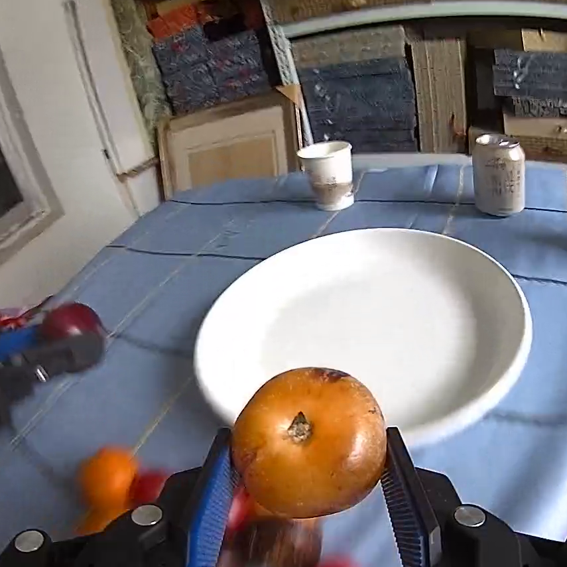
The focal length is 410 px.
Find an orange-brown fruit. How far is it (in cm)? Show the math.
Location: (308, 440)
Edge pixels: (232, 454), (385, 430)
Apparent size = sqrt((385 - 232)**2 + (454 - 430)**2) = 155 px
Physical size ~ 4.1 cm
Distance from the camera = focal length * physical size / apparent size = 410 * 4.1 / 155 = 10.8 cm
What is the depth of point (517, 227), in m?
0.42
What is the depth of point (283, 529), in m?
0.19
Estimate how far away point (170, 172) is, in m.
1.51
